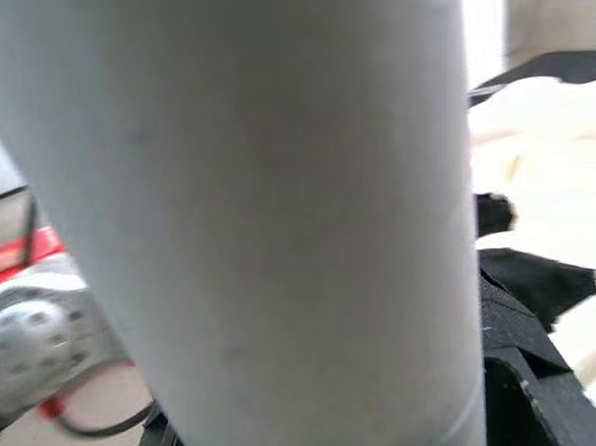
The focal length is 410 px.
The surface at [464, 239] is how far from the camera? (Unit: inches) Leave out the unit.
2
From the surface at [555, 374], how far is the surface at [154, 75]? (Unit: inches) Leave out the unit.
3
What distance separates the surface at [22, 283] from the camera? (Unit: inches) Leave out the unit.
7
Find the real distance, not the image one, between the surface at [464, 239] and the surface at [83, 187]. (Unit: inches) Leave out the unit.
2
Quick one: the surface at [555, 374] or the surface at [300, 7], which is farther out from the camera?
surface at [555, 374]
